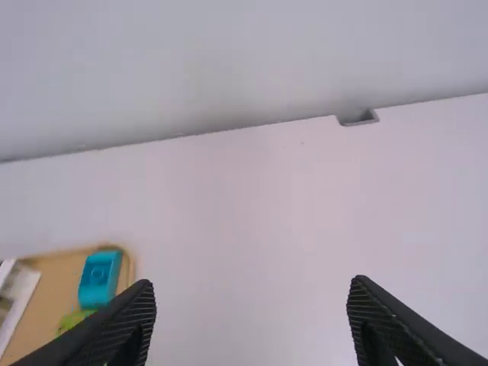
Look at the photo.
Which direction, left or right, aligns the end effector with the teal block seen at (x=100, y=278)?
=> left
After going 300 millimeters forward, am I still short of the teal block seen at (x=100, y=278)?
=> no
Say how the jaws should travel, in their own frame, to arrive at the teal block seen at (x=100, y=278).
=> left by 160 millimeters, then down by 153 millimeters, then forward by 168 millimeters
